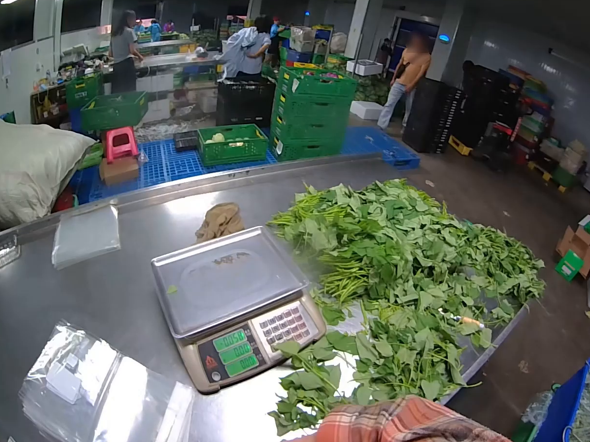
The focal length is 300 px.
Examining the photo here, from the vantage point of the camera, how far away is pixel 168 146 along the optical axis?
2687mm

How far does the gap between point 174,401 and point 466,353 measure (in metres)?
0.76

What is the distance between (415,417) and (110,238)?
924 mm

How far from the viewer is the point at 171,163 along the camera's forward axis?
2.44 metres

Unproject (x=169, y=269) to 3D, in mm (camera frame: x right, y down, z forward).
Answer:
(-304, 112, 671)

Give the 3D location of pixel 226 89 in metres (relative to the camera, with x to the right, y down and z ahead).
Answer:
(-0.776, -1.405, 2.962)

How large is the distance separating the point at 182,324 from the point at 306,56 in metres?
6.22

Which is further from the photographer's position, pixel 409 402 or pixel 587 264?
pixel 587 264

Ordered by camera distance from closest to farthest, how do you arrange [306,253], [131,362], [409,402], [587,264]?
[409,402]
[131,362]
[306,253]
[587,264]

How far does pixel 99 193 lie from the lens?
76.76 inches

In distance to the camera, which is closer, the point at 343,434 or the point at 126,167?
the point at 343,434

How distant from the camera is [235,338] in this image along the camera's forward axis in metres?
0.60

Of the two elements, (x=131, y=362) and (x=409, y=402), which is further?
(x=131, y=362)

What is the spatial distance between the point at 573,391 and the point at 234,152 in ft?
9.09

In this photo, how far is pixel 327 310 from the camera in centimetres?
75.3

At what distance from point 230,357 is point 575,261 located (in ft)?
9.85

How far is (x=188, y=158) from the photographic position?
255.5 centimetres

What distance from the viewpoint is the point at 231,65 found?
316.5 cm

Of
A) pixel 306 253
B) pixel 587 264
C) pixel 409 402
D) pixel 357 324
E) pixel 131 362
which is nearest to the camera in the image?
pixel 409 402

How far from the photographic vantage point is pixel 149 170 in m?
2.31

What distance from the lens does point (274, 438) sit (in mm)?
494

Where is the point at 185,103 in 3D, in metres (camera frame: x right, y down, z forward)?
(-1.609, -1.663, 3.840)

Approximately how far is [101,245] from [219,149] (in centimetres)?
173.2
